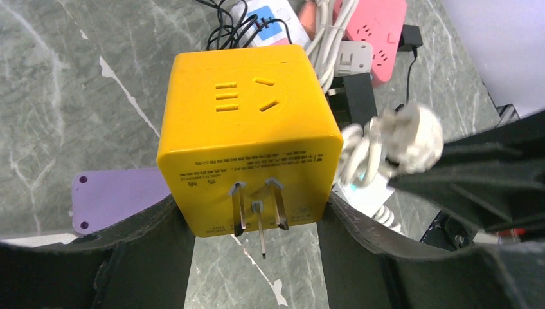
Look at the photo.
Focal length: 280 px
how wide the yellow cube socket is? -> Just about 2.2 inches.
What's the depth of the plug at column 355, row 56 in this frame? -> Around 14.1 inches.
